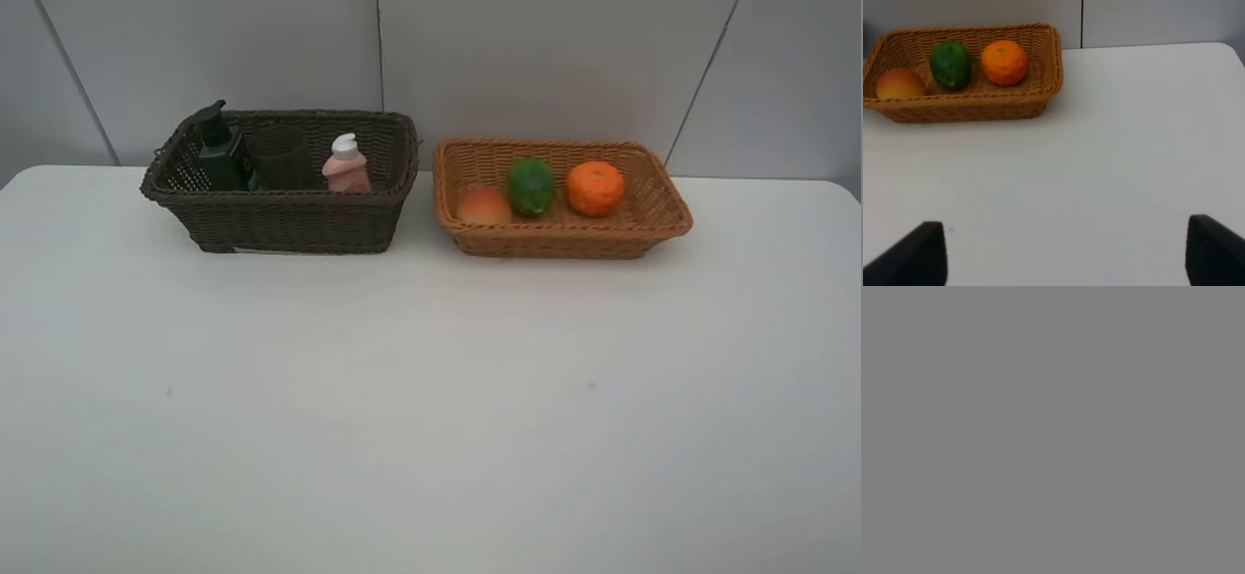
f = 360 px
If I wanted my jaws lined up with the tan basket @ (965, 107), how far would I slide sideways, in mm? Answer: 127 mm to the left.
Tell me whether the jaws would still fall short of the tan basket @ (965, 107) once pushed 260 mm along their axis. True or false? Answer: True.
